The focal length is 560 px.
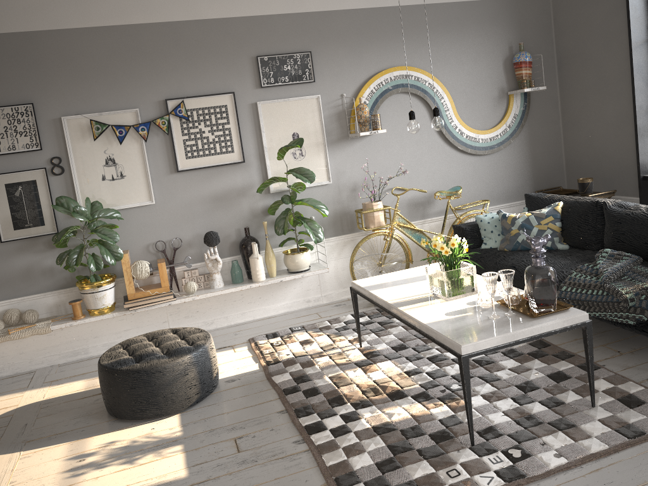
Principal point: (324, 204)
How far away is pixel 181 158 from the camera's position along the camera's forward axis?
469 cm

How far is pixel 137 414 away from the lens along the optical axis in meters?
3.30

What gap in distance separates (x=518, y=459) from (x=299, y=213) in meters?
2.92

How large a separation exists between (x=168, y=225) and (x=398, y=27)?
2.77 m

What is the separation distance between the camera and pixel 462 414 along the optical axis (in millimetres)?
2889

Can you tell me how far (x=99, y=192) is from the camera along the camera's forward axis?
178 inches

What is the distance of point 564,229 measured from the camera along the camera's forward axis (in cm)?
439

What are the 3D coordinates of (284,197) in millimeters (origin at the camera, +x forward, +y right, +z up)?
(4676, -330, 58)

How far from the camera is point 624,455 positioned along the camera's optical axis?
2412 millimetres

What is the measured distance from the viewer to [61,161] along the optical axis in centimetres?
443

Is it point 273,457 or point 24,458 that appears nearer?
point 273,457

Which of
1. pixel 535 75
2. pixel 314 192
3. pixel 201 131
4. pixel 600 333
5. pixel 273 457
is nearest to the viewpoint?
pixel 273 457

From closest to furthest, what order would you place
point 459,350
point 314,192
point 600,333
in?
point 459,350 < point 600,333 < point 314,192

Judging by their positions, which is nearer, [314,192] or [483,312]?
[483,312]

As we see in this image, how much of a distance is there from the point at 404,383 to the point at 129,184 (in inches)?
107

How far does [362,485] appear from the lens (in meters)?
2.42

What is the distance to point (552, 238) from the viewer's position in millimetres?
4347

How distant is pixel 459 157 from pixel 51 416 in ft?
13.3

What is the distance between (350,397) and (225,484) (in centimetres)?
90

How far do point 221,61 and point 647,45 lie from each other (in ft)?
12.1

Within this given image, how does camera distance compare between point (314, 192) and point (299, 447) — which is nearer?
point (299, 447)

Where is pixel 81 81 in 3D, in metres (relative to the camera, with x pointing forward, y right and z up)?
(4.44, -1.92, 0.98)

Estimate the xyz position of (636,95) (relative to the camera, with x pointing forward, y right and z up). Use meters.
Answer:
(4.89, 2.73, 0.95)
